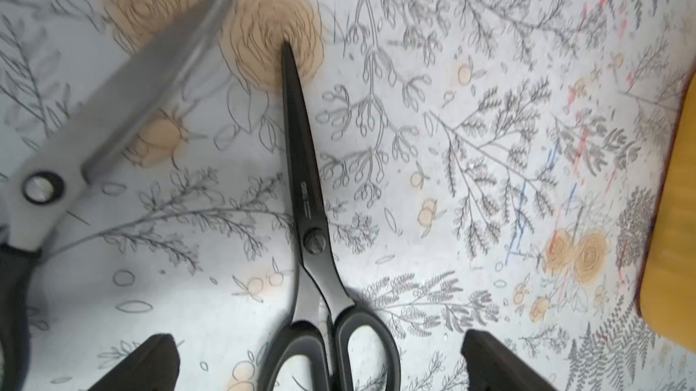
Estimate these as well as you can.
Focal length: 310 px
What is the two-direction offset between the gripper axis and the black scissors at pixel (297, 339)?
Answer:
left 0.7 cm, down 3.1 cm
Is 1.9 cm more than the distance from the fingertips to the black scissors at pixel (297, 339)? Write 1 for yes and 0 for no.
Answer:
0
